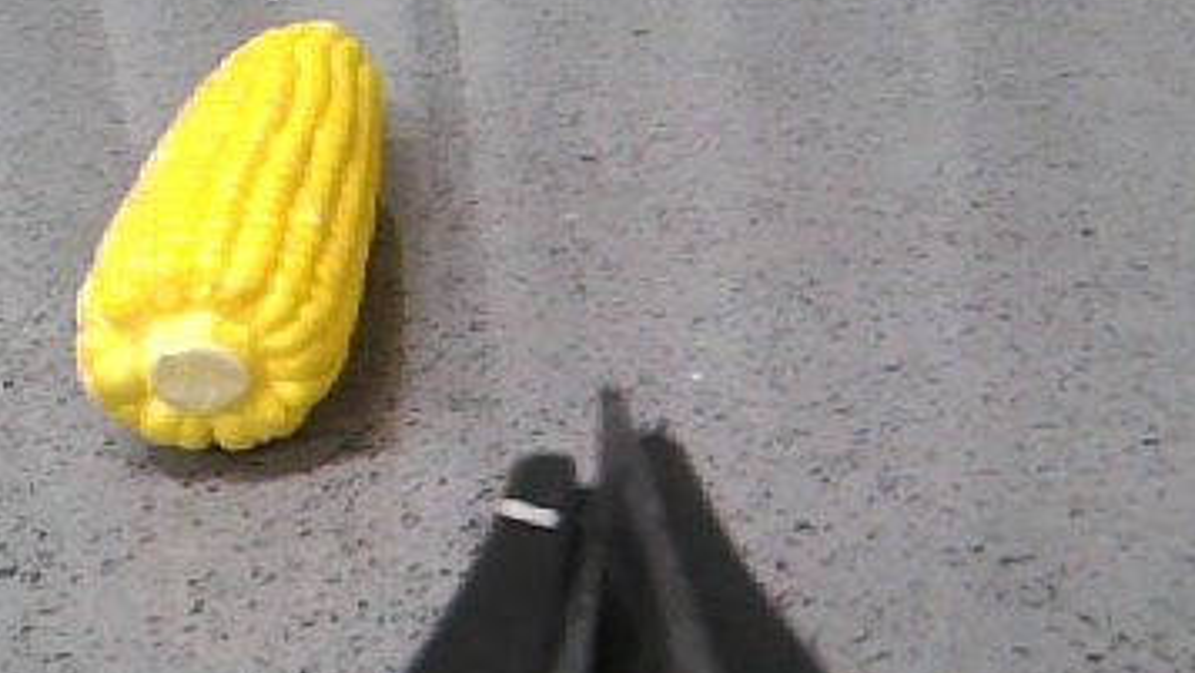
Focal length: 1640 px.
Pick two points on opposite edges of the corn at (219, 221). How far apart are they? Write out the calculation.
Physical size ≈ 5.1 cm
Edges: (135, 186), (363, 283)
Apparent size = √((363 - 135)² + (283 - 186)²) = 248 px
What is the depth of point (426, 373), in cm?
33.6
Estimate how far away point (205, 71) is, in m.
0.515
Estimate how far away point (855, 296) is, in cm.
35.1
